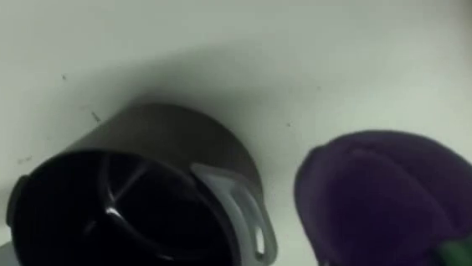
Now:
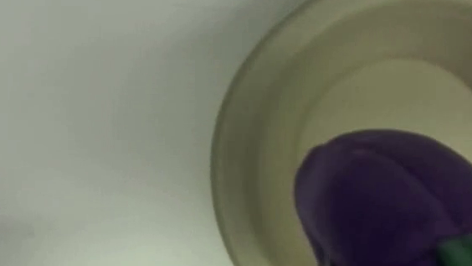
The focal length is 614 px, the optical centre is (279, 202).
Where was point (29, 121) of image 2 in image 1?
out of view
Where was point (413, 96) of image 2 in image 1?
out of view
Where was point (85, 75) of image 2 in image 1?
out of view
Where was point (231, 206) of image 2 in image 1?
out of view
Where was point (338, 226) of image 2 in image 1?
on the gripper
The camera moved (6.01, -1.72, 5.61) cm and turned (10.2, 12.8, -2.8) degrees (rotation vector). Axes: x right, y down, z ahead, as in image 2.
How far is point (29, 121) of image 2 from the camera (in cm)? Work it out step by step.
Match in image 1: out of view, so can't triangulate
Depth ≈ 26.2 cm
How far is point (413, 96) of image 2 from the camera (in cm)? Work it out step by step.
Match in image 1: out of view, so can't triangulate
Depth ≈ 26.5 cm
